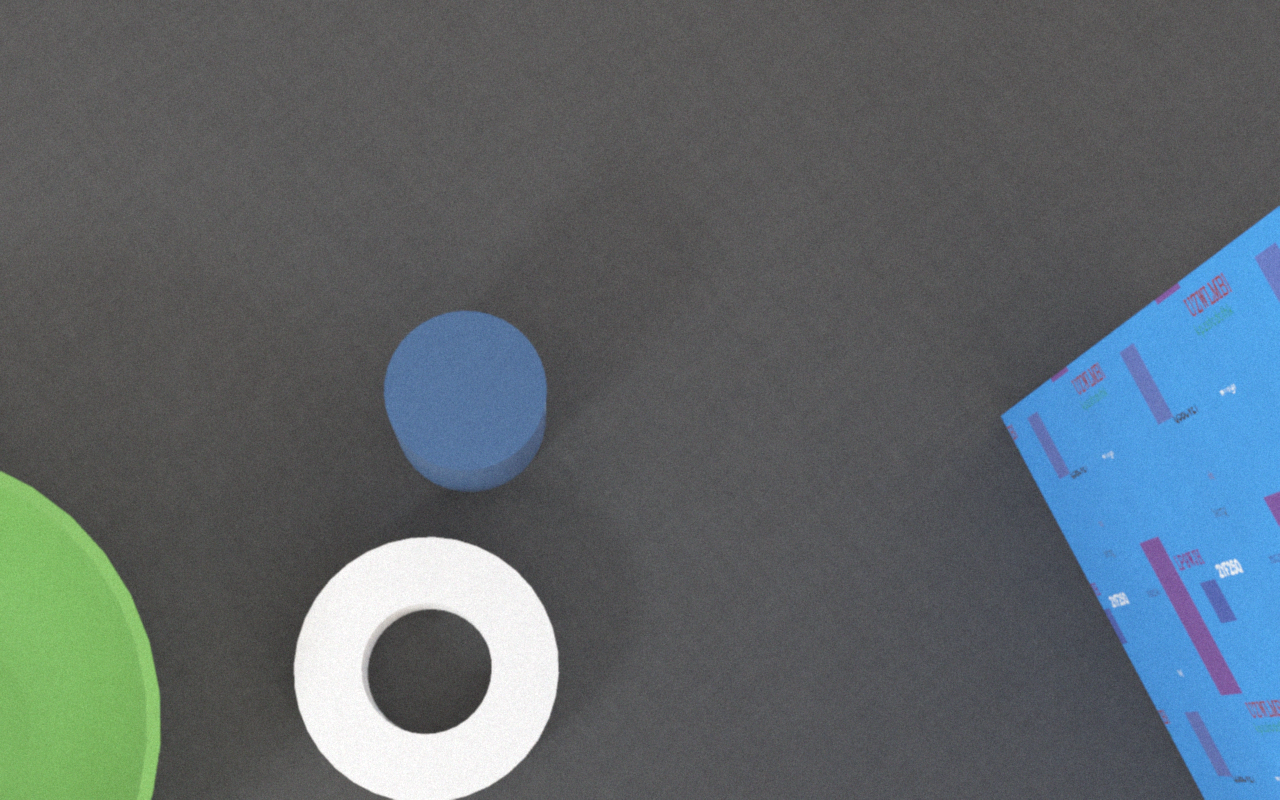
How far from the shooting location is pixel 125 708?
48.6 centimetres

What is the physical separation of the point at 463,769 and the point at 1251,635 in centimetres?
18.7

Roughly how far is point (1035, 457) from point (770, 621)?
0.263 feet

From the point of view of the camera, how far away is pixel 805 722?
0.516 metres

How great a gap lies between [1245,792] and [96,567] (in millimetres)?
277

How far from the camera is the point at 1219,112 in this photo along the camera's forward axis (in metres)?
0.551

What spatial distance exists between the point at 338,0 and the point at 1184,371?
0.258 metres

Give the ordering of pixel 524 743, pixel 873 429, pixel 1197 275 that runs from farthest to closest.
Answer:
pixel 873 429
pixel 524 743
pixel 1197 275

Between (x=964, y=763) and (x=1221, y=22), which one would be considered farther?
(x=1221, y=22)

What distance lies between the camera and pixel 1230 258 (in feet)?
1.178

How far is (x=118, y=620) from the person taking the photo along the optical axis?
18.85 inches

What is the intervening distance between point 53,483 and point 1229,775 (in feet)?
0.991

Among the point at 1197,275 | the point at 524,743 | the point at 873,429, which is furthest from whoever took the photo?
the point at 873,429

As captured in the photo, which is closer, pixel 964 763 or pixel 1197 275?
pixel 1197 275

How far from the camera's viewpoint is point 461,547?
19.70 inches

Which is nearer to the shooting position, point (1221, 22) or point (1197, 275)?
point (1197, 275)

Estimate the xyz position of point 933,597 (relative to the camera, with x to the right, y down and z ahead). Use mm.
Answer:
(76, 51, 523)

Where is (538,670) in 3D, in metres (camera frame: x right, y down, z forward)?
(-0.025, 0.066, 0.496)

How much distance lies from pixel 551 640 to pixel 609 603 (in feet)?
0.087

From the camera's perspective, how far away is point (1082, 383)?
1.513 ft

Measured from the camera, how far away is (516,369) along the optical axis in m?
0.489

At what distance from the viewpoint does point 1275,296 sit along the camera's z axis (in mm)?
349

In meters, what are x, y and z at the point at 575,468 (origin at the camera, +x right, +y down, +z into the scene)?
(-0.017, 0.018, 0.524)
